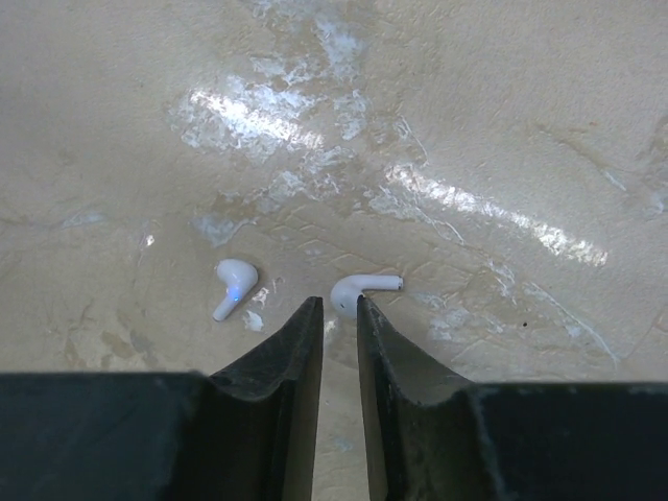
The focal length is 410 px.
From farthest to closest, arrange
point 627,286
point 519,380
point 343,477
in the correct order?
1. point 343,477
2. point 627,286
3. point 519,380

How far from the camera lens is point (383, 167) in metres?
0.182

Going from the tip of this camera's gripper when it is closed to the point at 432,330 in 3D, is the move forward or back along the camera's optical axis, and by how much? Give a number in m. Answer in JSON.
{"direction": "forward", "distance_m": 0.033}

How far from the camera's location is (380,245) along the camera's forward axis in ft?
0.602

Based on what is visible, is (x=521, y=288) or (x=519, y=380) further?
(x=521, y=288)

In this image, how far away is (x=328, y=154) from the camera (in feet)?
0.607

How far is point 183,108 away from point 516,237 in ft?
0.536

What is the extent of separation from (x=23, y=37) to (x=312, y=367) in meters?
0.230

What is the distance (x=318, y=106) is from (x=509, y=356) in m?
0.139

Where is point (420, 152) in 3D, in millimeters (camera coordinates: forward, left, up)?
(180, -34, 45)

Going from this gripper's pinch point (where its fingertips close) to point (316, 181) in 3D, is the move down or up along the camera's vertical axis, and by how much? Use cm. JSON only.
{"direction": "up", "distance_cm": 5.2}

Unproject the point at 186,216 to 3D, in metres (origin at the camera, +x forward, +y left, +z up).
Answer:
(0.196, 0.074, 0.019)

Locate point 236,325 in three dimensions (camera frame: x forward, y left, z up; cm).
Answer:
(19.4, 5.0, -3.2)

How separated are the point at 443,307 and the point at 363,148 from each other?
7.9cm

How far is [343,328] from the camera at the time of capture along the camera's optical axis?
18.7 cm

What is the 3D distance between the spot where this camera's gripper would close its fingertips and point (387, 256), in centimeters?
4.4

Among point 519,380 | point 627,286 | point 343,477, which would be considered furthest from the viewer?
point 343,477

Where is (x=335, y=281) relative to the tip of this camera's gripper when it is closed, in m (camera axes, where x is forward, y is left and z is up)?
(0.038, 0.002, 0.007)

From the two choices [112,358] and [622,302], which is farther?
[112,358]

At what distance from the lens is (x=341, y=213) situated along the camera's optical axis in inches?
7.30

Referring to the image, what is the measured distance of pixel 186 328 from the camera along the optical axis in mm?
198

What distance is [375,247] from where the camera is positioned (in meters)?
0.184

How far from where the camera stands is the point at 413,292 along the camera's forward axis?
0.182 metres

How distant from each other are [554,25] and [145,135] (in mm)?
190

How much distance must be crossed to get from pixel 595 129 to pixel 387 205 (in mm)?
92

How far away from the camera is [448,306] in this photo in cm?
18.1
